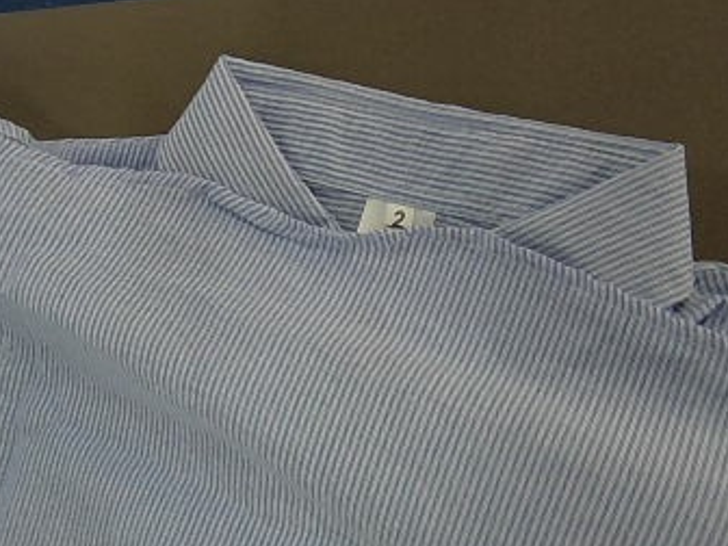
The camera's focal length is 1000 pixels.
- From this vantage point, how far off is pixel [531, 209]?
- 0.345 meters
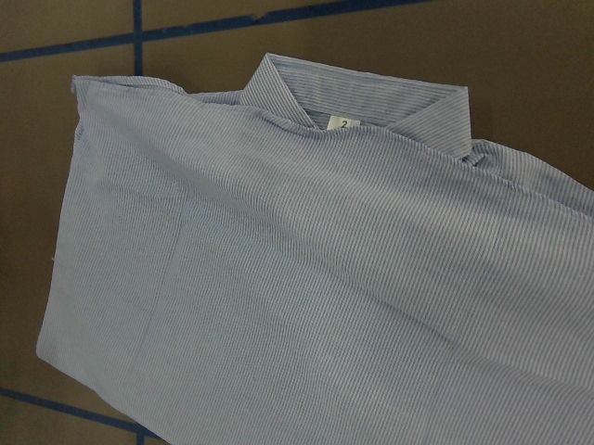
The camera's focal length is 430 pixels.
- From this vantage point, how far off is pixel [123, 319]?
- 0.414 meters
